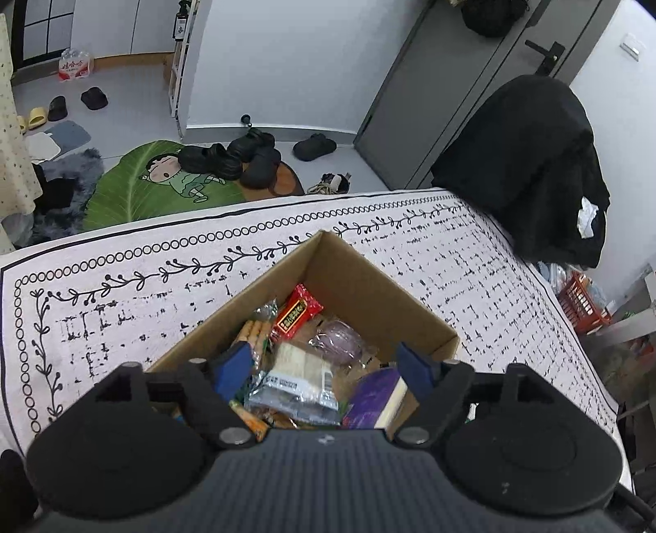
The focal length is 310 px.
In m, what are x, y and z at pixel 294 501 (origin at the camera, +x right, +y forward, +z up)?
(-0.005, 0.041, -0.039)

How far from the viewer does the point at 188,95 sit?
987 millimetres

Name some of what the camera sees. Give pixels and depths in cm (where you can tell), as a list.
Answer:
- patterned cloth [122,295]: 24.9 cm
- clear-wrapped pale cracker pack [301,371]
- red packet [295,311]: 28.7 cm
- cardboard box [369,295]: 26.8 cm
- purple packet [375,397]: 22.5 cm

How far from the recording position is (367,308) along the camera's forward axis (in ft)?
0.91

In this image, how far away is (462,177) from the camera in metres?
0.57

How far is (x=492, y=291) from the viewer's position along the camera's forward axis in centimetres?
44.2

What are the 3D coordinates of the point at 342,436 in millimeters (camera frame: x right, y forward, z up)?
(4, 60, -36)

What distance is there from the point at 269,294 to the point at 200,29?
3.782ft

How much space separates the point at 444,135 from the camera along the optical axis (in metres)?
1.14

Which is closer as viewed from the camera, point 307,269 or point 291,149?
point 307,269

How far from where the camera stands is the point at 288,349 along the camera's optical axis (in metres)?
0.24

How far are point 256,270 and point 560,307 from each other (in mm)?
599

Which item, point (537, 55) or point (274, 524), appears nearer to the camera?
point (274, 524)

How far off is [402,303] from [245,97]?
1208 millimetres

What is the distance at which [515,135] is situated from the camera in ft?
1.53

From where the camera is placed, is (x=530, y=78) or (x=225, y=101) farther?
(x=225, y=101)

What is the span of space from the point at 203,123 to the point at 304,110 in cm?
47.4

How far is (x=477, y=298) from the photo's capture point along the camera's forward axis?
42.0 centimetres
